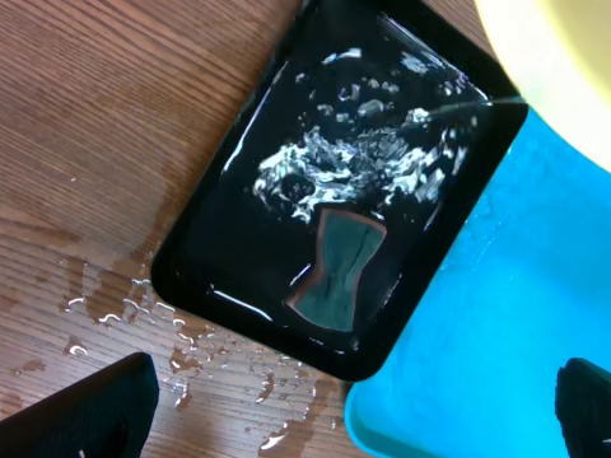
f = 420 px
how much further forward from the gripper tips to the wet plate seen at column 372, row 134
Looks like 25.8 centimetres.

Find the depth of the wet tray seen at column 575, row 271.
Maybe 40.3 centimetres.

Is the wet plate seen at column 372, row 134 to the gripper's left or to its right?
Right, I think.

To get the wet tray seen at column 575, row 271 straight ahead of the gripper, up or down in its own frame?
Shift down.

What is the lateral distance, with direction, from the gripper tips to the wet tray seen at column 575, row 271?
It comes to 21.3 centimetres to the right.

